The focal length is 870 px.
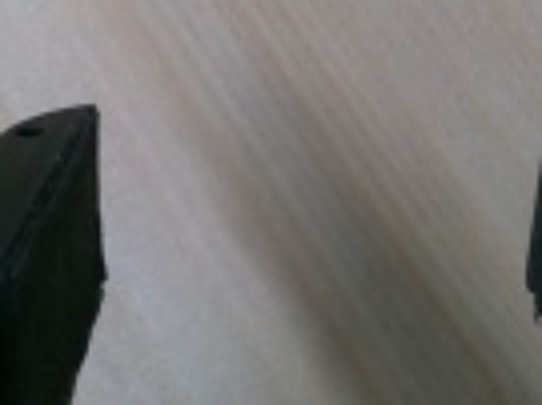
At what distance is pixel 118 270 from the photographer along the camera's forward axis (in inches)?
5.64

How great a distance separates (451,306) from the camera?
13.8 centimetres

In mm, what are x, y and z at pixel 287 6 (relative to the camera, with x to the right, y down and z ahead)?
(2, -32, 139)

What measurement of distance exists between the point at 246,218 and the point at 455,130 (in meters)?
0.04

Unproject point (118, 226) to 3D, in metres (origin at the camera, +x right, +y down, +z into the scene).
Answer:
(-0.025, 0.004, 0.143)

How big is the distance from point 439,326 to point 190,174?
4.6 centimetres

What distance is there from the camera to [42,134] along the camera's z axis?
94 mm

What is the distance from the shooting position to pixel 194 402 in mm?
143

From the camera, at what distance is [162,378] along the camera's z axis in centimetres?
14.3

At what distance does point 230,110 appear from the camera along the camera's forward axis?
140 millimetres

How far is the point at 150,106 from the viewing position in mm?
142

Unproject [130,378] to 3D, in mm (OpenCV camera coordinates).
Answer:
(-23, 28, 144)

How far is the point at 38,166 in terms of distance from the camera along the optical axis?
8.6 cm

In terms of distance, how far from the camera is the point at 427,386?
0.455ft

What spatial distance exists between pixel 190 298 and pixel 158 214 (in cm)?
1.4

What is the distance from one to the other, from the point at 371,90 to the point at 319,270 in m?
0.03
